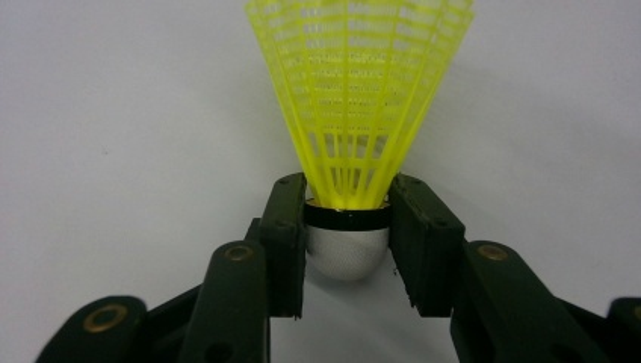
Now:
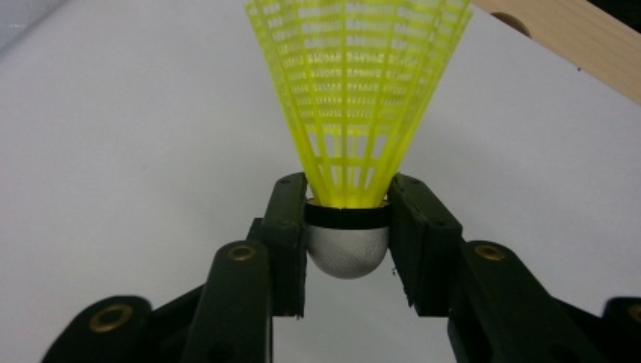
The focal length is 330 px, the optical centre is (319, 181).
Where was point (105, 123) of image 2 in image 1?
[37, 87]
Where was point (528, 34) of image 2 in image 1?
out of view
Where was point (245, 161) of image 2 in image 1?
[263, 132]
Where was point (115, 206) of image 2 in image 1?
[59, 220]
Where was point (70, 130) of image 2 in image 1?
out of view
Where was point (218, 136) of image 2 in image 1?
[216, 96]
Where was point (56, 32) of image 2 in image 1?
out of view
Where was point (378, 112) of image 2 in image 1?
moved
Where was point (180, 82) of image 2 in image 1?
[152, 14]
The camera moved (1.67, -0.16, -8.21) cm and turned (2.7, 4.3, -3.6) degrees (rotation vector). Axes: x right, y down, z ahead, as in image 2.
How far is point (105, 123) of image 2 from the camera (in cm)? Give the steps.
In image 1: (37, 87)
Lens distortion: small
Without the rotation = (37, 87) rotated by (-2.7, -4.3, 3.6) degrees = (2, 78)
Shift in x = 2 - 105 = -103 px
Pixels from centre = 2 - 319 = -317 px
Depth = (focal length * move right - pixels from centre * move ahead) / shift = (330 * 1.67 - (-317) * (-8.21)) / (-103) = (551.1 - 2602.57) / (-103) = -2051.47 / (-103) = 19.9 cm
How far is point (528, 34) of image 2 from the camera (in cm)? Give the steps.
In image 1: out of view, so can't triangulate
Depth by eye: about 27.4 cm
